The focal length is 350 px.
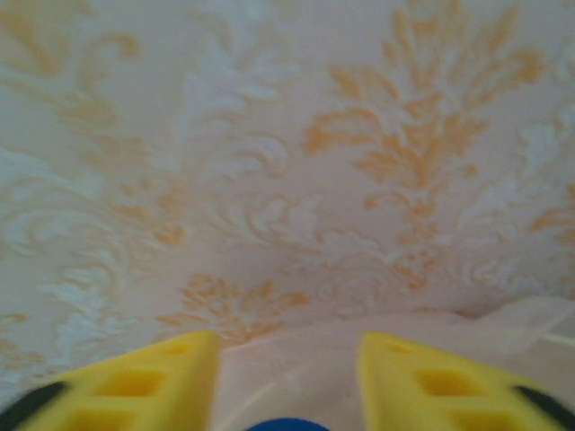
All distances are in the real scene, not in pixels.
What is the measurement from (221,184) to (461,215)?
7.7 centimetres

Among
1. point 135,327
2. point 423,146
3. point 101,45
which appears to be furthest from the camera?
point 135,327

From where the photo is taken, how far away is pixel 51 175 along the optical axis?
79mm

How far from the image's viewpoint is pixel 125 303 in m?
0.11

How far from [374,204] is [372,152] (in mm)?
18

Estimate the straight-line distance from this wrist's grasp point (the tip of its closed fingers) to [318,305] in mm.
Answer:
41

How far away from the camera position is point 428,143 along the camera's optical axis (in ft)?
0.30

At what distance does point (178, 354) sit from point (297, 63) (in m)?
0.07

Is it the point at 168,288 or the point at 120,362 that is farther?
the point at 168,288

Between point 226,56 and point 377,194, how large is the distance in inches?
2.19

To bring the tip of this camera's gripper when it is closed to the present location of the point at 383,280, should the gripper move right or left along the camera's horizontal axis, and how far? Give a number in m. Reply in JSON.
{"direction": "right", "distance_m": 0.036}

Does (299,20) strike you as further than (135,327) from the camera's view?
No

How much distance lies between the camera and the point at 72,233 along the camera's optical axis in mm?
90

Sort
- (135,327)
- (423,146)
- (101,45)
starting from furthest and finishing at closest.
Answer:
(135,327) > (423,146) > (101,45)

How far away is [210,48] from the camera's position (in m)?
0.07

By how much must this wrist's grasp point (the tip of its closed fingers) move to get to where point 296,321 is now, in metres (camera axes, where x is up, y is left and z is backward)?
(-0.006, -0.004, -0.043)

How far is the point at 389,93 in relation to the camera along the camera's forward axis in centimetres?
8.1

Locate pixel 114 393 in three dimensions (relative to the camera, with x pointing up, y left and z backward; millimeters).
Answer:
(-35, 33, -69)

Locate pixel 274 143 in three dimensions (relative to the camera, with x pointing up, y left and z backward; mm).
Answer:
(17, 2, -84)

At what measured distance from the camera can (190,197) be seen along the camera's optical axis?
3.53 inches

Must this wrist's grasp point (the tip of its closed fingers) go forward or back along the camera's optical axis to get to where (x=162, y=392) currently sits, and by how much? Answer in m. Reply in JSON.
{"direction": "back", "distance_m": 0.033}

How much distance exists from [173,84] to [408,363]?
74 mm

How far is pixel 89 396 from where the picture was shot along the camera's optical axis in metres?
0.06

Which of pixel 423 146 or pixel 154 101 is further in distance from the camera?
pixel 423 146

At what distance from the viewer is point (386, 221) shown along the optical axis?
0.357 feet

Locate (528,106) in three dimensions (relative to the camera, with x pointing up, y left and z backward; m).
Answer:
(0.028, -0.063, -0.090)
